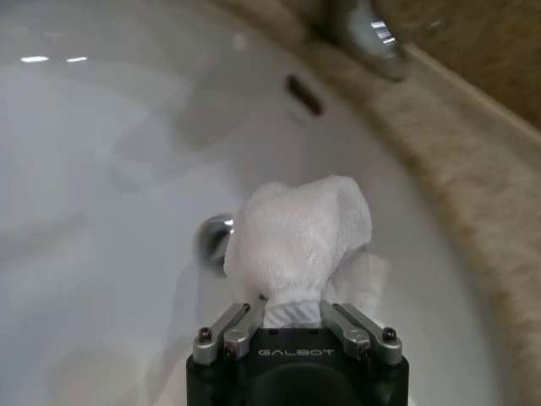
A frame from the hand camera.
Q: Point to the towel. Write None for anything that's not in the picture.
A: [300, 242]
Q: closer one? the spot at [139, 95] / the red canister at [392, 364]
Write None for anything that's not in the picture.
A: None
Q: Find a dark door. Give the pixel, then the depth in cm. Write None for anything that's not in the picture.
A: None
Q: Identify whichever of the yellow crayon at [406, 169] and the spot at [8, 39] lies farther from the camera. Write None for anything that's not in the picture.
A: None
